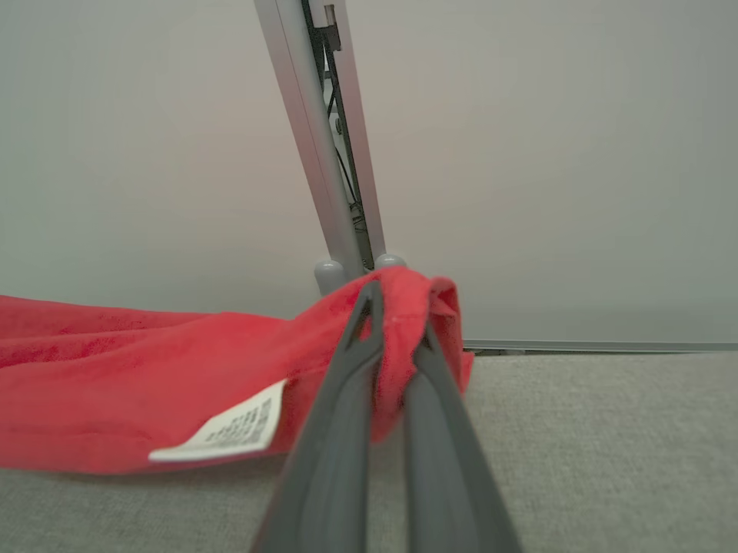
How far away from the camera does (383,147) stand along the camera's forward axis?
14.67 inches

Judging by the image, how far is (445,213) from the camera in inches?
16.02

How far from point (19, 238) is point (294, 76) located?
445mm

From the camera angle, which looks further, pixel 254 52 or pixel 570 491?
pixel 254 52

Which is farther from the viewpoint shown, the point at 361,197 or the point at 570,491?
the point at 361,197

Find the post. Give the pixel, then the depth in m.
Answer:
[317, 137], 0.379 m

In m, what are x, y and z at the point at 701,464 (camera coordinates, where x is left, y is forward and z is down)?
(-0.141, 0.148, 0.080)

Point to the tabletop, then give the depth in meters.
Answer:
(669, 446), 0.155 meters

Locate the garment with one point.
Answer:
(94,369)

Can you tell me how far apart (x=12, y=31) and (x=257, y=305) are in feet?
1.203

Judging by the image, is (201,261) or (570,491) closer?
(570,491)

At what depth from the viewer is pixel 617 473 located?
0.497 feet

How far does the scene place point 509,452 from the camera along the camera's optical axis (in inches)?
6.55

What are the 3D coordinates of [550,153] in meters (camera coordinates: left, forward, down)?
(-0.173, 0.348, -0.118)

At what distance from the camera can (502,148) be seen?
0.354 meters

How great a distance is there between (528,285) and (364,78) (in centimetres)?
29.3

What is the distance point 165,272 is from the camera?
505mm

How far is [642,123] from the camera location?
31.8 cm

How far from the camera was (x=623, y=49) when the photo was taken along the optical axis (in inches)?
11.35

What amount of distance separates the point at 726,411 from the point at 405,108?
1.039ft
